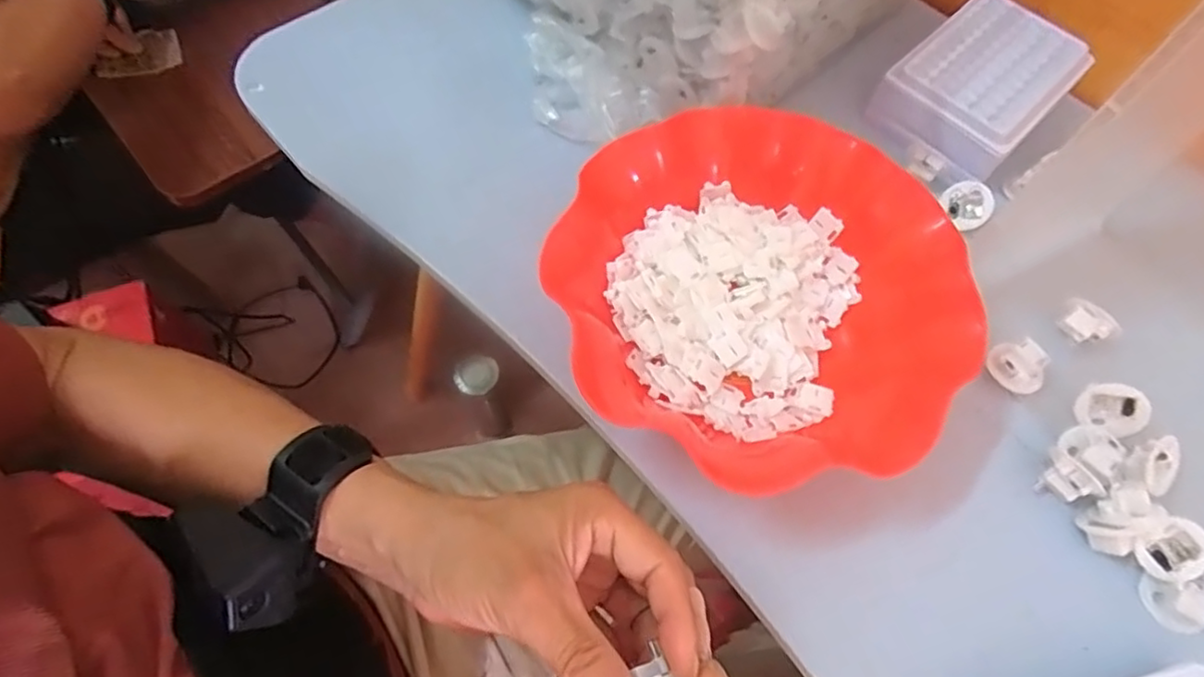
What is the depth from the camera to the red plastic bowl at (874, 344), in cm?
37.2
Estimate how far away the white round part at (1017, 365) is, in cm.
37.5
